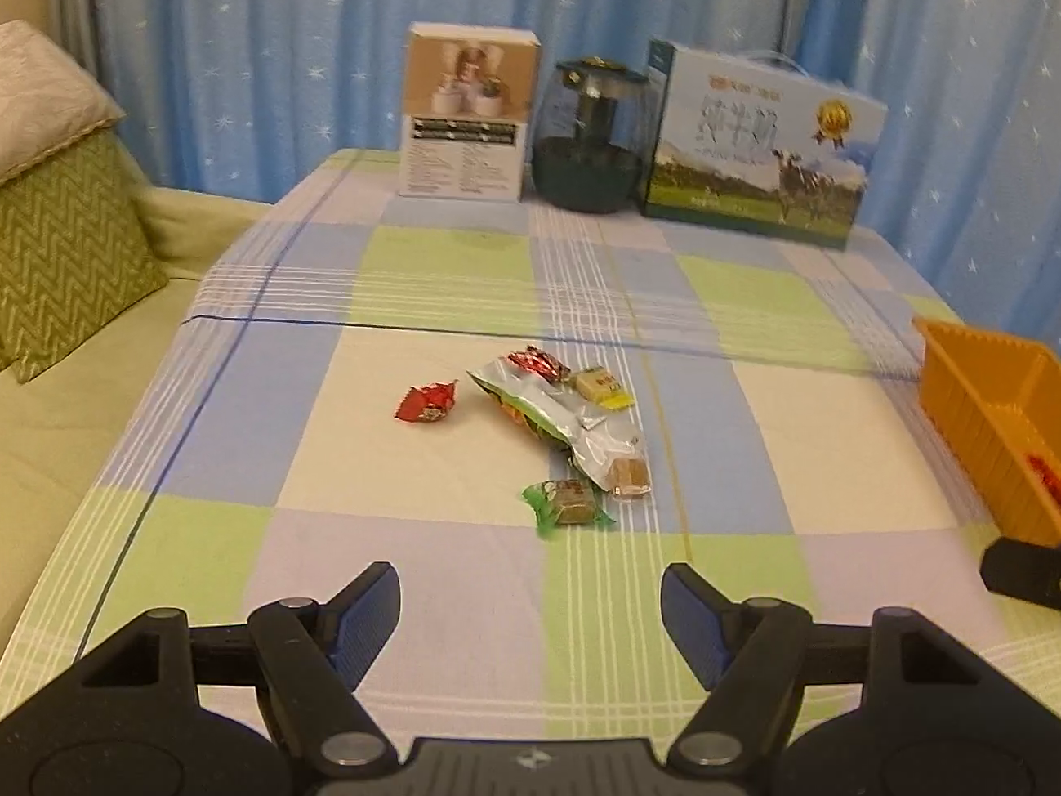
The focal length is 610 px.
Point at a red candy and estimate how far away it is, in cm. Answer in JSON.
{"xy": [423, 404], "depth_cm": 35.1}
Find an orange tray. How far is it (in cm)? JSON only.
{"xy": [999, 397], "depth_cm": 46.4}
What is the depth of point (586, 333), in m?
0.455
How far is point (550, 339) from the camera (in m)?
0.445
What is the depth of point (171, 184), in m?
1.134
